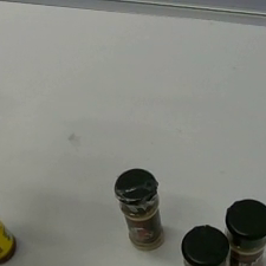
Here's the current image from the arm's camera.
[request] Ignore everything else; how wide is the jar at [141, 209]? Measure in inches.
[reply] About 1.4 in
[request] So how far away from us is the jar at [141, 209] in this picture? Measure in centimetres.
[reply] About 44.7 cm
